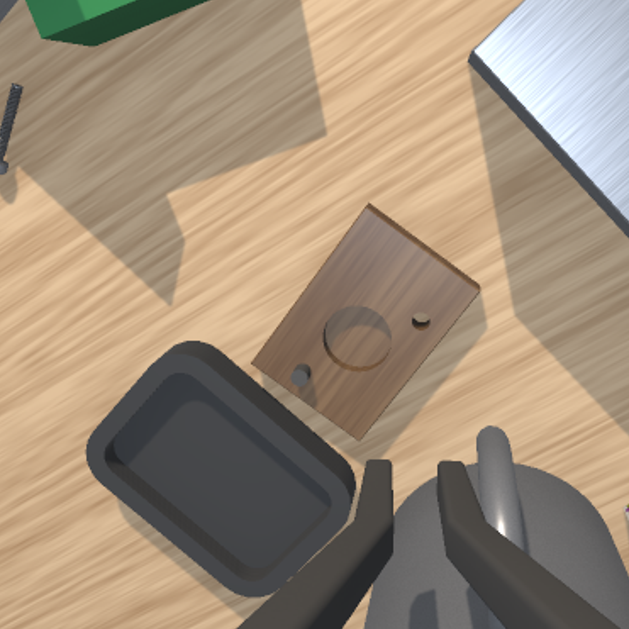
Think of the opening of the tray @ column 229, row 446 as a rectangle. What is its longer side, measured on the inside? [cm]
7.7
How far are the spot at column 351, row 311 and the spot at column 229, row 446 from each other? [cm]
7.1
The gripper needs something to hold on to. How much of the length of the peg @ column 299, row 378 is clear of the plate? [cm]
0.7
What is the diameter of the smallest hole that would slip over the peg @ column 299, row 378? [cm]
0.6
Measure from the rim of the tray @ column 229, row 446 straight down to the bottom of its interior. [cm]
0.8
